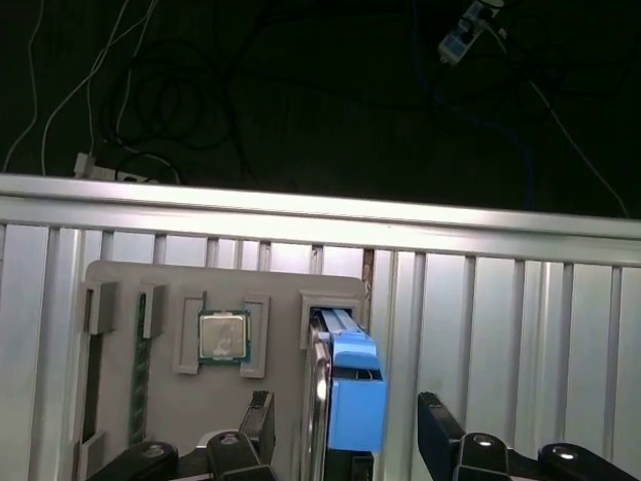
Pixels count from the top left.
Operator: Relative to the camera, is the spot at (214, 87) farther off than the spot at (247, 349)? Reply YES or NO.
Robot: YES
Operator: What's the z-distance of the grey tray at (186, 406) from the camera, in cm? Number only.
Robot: 29.6
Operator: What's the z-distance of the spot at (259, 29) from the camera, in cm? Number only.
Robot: 116.5
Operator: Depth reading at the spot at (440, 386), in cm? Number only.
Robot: 31.3
